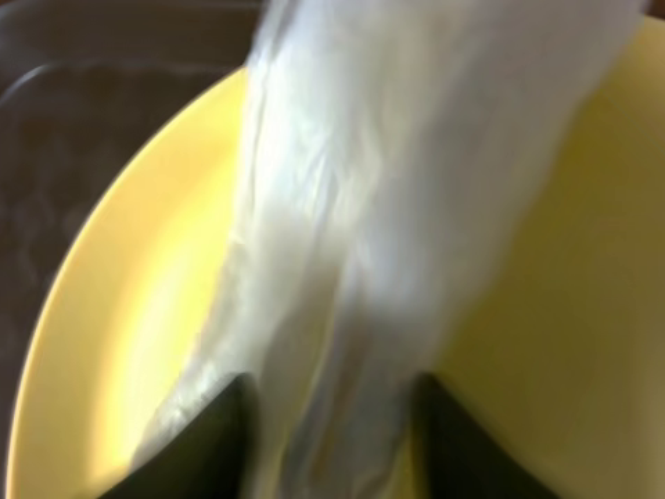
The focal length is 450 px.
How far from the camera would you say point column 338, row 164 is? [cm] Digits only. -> 10.2
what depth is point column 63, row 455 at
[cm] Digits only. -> 9.7
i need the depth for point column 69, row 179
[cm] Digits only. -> 12.9
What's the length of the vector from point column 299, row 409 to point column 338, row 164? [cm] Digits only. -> 5.4
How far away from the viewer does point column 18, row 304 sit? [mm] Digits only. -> 124
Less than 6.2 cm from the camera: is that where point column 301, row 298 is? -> no
